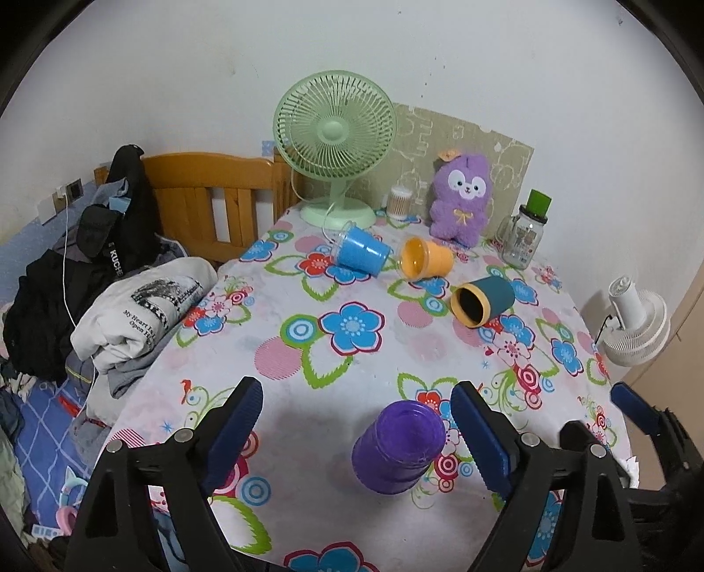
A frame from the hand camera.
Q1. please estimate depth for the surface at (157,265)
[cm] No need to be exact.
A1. 73 centimeters from the camera.

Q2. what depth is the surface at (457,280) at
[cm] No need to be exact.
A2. It's roughly 47 centimeters from the lens.

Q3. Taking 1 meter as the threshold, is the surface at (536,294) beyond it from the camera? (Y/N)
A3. N.

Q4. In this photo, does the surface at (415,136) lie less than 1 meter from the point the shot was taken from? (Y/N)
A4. Y.

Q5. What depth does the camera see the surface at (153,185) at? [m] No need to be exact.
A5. Roughly 0.66 meters from the viewpoint.

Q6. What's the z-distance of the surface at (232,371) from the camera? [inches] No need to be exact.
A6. I'd estimate 11 inches.

